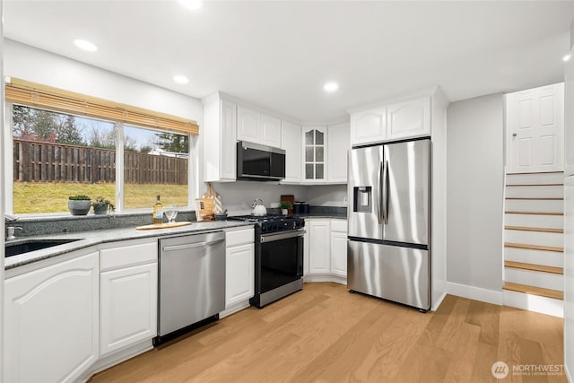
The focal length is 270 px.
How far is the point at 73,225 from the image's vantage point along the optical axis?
2.23m

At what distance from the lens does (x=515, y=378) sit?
1.84 m

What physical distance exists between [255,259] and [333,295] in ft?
3.71

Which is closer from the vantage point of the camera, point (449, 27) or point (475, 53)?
point (449, 27)

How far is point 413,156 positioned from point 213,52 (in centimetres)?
223

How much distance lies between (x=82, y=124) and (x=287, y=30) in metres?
2.06

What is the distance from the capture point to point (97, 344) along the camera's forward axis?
1819 mm

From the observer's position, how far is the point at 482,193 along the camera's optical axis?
10.2 ft

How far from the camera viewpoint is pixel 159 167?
9.75 ft

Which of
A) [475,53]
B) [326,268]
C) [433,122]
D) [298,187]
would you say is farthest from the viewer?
[298,187]

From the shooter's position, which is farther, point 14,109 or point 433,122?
point 433,122

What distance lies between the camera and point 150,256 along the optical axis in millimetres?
2107

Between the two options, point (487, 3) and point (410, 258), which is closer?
point (487, 3)

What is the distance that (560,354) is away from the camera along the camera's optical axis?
6.82 ft

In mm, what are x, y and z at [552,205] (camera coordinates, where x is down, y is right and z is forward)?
(187, 3448, 3451)

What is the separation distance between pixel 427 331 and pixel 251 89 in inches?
118

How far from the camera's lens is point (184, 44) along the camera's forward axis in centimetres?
207

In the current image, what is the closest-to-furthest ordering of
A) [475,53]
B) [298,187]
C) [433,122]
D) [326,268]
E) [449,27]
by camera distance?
[449,27], [475,53], [433,122], [326,268], [298,187]

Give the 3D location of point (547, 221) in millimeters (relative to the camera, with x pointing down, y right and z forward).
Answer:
(363, 3200, 3258)

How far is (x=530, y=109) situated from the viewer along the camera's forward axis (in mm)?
4133

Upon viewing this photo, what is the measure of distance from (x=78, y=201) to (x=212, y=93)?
1725 mm

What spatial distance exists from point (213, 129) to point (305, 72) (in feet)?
4.20

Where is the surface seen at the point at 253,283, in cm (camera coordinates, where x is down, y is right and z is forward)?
(103, -37, 296)
